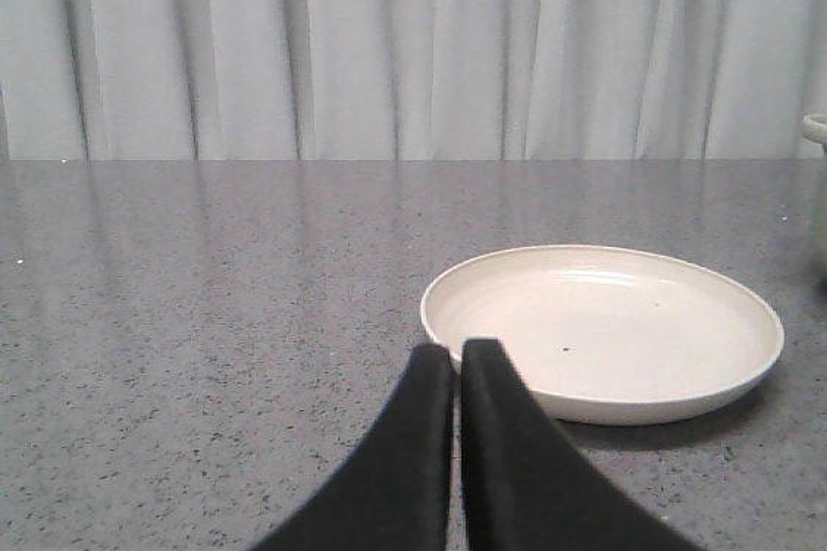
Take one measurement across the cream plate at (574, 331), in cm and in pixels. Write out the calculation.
Actual size ≈ 18.2 cm
Edges: (422, 317), (779, 352)
Apparent size = √((779 - 422)² + (352 - 317)²) = 359 px
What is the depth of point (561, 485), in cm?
7.6
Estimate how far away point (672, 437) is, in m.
0.336
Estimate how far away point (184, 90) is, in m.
0.863
